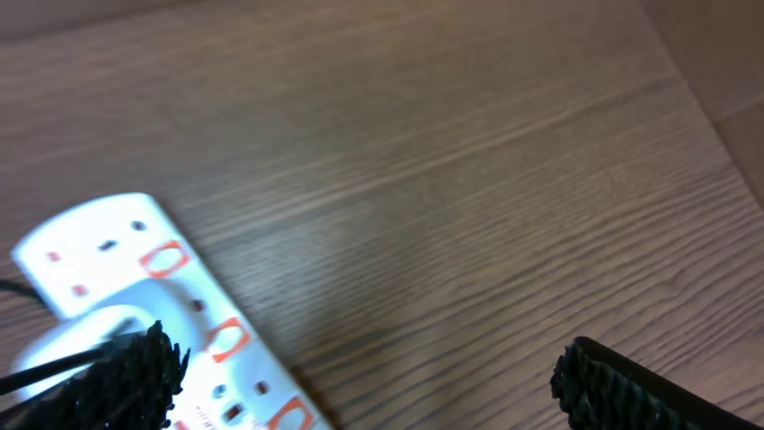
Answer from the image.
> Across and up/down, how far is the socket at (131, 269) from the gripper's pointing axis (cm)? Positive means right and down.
-12.8, 3.8
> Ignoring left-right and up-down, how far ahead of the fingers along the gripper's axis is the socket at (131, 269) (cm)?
9.7
